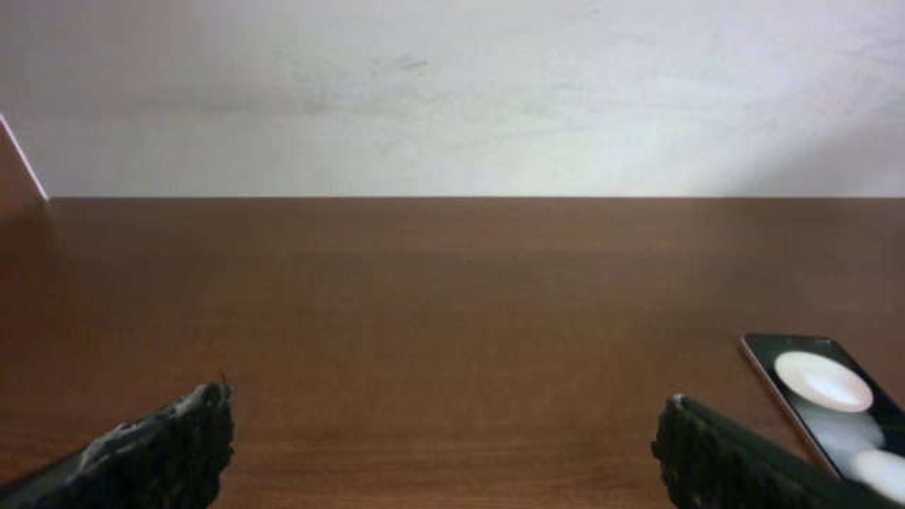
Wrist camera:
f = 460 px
What distance along the pointing axis separates the jaws from the phone near (850, 417)?
1. 306 mm
2. 153 mm
3. 108 mm
4. 216 mm
2
From the wrist camera, does the phone near (850, 417) show up left or right of the gripper?
1. right
2. left
1
The phone near (850, 417) - up or down from the tool axis in the wrist image?
1. up
2. down
2
